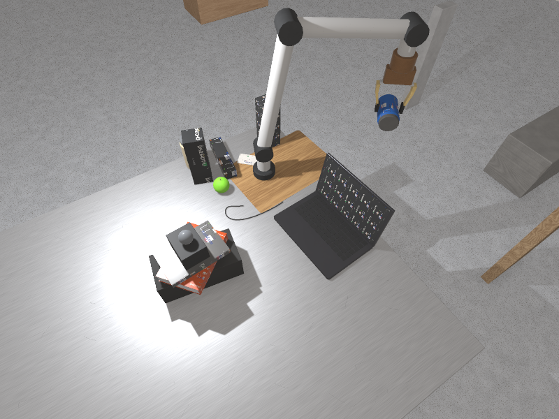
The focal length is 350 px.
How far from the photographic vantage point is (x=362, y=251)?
115.7 centimetres

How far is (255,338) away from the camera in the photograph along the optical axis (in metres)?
1.001

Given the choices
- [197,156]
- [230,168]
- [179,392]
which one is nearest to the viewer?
[179,392]

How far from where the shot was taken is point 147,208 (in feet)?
4.164

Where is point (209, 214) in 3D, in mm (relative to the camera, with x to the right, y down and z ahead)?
(-255, 19, 1255)

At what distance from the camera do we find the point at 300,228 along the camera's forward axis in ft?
3.970

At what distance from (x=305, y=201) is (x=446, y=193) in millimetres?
1438

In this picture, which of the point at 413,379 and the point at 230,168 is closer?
the point at 413,379

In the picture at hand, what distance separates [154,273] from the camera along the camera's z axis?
101.3 centimetres

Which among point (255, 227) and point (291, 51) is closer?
point (291, 51)

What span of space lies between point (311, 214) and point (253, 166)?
1.002ft

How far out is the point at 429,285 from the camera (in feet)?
6.275

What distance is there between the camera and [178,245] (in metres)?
0.943

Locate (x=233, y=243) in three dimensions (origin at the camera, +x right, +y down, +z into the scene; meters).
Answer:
(-0.144, 0.105, 1.074)

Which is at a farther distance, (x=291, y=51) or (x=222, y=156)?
(x=222, y=156)

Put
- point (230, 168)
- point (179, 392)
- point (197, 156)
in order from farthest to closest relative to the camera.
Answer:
point (230, 168) > point (197, 156) > point (179, 392)

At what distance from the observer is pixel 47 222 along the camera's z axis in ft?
4.037

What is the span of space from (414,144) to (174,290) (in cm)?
214.7

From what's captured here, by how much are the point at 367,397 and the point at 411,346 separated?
19.5cm

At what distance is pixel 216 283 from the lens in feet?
3.597

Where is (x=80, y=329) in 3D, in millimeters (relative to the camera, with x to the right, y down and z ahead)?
(-581, 352, 1011)

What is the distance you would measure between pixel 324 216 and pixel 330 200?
0.207 feet

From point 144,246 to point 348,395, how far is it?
784 millimetres
